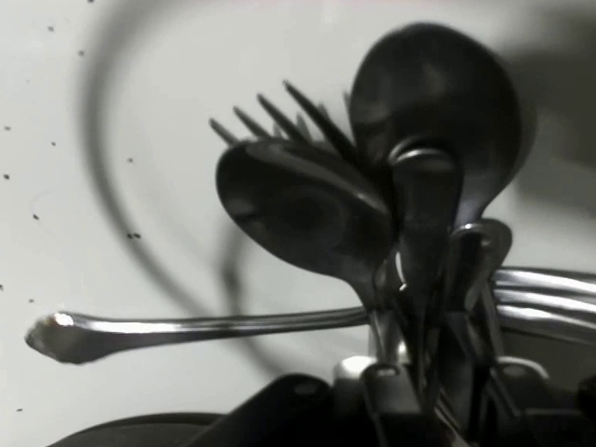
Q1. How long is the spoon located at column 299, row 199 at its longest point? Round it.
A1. ~5 centimetres

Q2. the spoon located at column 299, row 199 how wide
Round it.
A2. ~3 centimetres

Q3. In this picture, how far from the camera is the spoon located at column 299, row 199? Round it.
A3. ~15 centimetres

